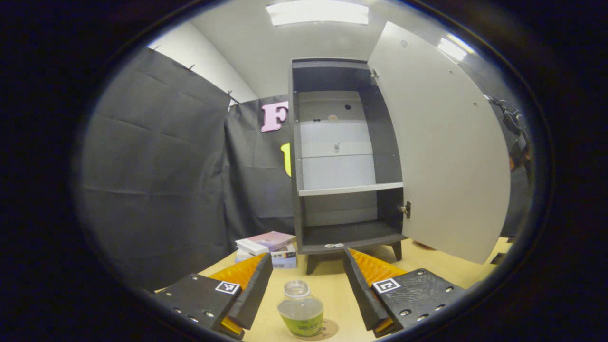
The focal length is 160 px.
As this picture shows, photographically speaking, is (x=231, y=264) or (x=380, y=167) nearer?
(x=231, y=264)

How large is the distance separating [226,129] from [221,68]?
1.447 m

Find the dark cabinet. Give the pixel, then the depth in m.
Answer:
[344, 156], 0.741 m

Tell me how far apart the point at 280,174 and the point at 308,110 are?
524 millimetres

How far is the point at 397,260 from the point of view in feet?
1.354

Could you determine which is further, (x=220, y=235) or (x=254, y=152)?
(x=254, y=152)

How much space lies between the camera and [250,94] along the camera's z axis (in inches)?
95.87

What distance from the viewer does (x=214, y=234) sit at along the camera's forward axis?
84.1 centimetres

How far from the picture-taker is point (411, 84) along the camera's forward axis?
0.285 metres

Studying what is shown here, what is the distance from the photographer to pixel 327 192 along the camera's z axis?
439mm

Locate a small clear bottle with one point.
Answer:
(300, 308)

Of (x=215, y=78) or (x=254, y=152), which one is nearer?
(x=254, y=152)

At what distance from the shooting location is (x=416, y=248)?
17.77 inches

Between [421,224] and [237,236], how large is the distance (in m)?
1.120

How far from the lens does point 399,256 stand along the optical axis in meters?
0.410

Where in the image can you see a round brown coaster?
[330,329]

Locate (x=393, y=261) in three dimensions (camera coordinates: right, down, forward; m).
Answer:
(0.349, 0.393, 0.415)

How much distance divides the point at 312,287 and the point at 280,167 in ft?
2.876

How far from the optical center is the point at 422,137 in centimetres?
31.3

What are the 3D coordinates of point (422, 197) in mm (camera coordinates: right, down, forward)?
(338, 81, 330)
